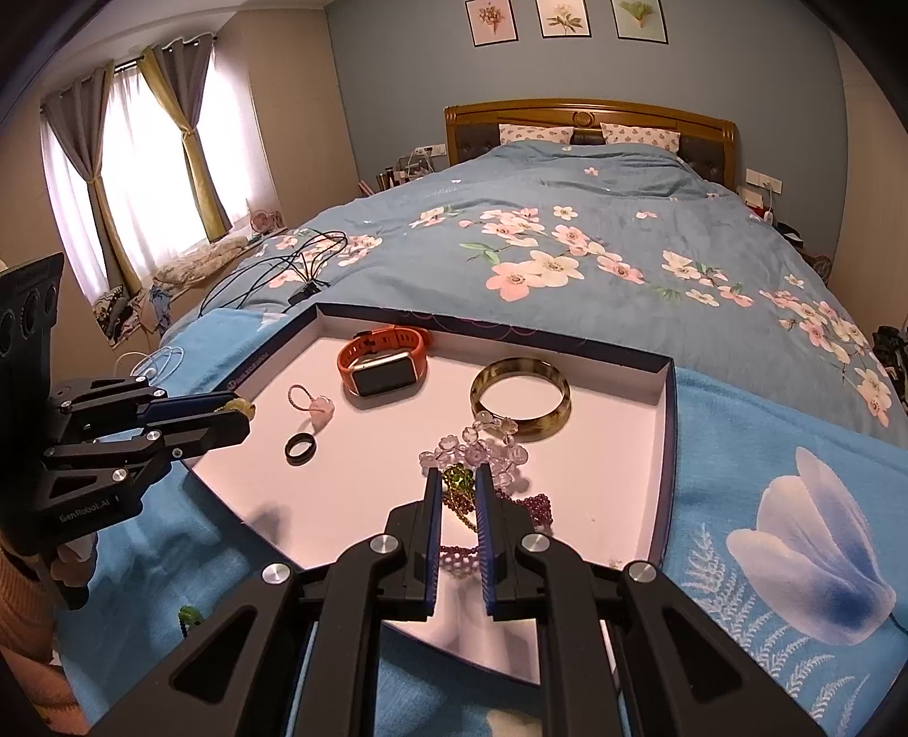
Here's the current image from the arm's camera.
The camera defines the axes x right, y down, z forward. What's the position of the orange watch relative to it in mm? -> (-59, -12, 225)
